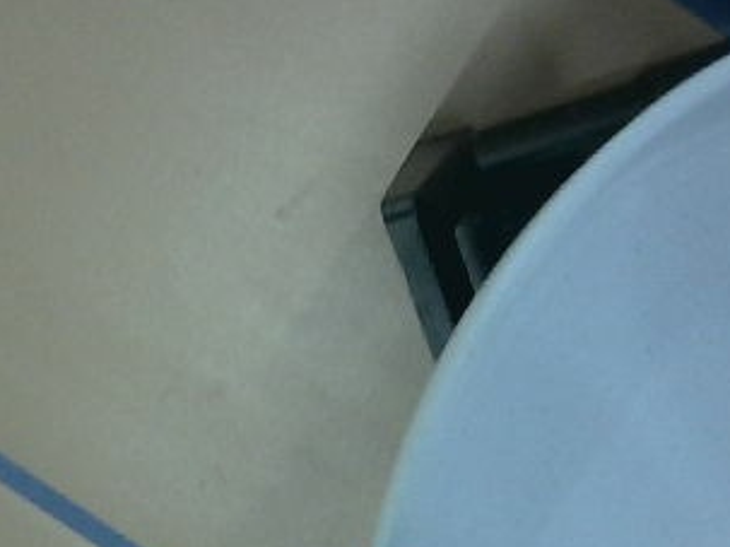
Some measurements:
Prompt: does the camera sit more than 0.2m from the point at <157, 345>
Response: yep

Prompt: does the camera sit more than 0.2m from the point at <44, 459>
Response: yep

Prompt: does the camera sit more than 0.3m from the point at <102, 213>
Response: yep

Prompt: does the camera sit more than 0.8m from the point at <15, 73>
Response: nope

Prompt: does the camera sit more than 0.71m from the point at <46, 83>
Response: nope

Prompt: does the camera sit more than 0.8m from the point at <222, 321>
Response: nope

